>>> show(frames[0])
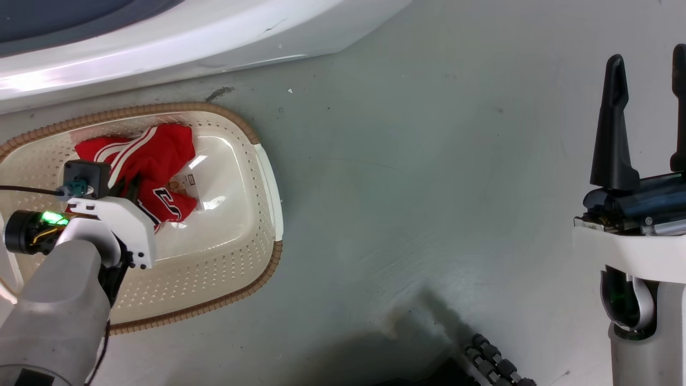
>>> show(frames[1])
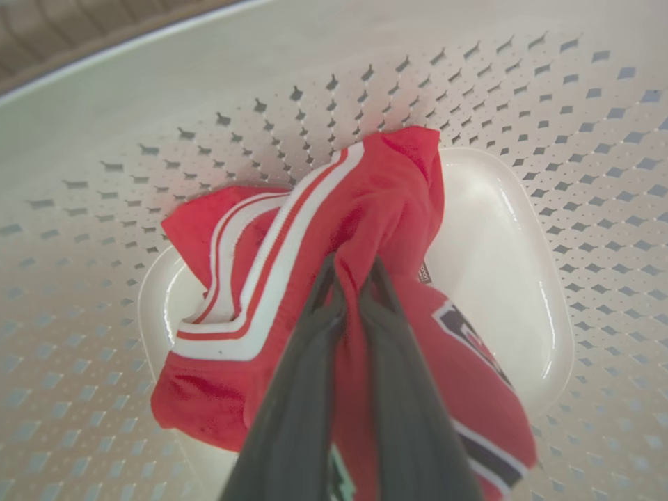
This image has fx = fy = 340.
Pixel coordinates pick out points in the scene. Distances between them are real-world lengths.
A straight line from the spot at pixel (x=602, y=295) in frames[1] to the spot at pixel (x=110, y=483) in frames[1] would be twenty-seven centimetres long.
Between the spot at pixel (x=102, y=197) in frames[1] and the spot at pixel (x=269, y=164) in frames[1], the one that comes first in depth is the spot at pixel (x=102, y=197) in frames[1].
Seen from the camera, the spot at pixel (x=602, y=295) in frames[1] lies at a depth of nineteen centimetres.
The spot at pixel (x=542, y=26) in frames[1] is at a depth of eleven centimetres.
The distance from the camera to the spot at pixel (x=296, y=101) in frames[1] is thirteen centimetres.
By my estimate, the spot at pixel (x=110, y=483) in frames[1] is fifteen centimetres from the camera.
